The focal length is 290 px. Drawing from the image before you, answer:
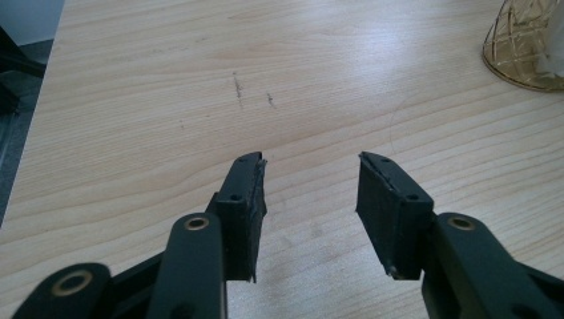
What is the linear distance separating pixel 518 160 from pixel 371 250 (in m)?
0.107

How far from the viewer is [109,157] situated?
0.186m

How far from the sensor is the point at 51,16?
109.3 cm

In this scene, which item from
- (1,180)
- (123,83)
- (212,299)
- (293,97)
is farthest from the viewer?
(1,180)

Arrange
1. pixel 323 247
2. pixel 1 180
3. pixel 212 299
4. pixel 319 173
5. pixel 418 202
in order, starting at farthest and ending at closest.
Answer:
pixel 1 180 → pixel 319 173 → pixel 323 247 → pixel 418 202 → pixel 212 299

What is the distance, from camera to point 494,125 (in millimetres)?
183

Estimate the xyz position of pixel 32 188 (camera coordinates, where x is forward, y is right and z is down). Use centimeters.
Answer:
(17.6, -15.4, 1.8)

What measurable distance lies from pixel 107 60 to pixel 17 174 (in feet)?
0.376

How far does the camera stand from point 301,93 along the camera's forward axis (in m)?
0.208

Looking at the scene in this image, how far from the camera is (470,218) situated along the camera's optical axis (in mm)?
71

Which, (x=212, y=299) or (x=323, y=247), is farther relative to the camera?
(x=323, y=247)

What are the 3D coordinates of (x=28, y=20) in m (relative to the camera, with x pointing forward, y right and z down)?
(1.081, -0.954, -0.524)

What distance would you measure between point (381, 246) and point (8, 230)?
19.9cm

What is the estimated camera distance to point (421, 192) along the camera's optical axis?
7.6cm

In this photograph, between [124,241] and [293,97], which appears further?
[293,97]

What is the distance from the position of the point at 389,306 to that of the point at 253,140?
11.8 cm

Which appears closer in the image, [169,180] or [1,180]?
[169,180]

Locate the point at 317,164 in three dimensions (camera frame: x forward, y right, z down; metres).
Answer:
(0.174, 0.021, 0.003)

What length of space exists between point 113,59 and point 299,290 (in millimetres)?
240

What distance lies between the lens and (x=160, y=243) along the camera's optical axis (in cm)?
15.2

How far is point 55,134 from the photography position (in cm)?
20.0

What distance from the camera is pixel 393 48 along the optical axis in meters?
0.232

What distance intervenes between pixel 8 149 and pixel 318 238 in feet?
3.988
